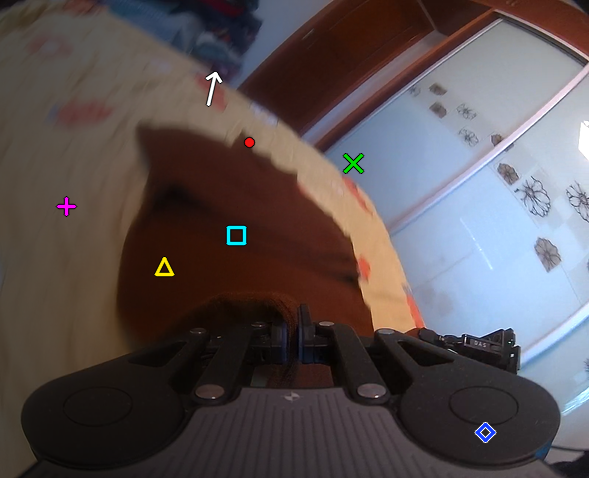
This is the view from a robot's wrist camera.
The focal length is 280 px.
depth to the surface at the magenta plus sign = 6.9 in
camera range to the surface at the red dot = 18.9 in
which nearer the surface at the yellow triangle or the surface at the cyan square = The surface at the yellow triangle
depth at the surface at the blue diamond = 1.5 in
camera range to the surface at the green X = 59.8 in
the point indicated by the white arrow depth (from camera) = 69.1 in
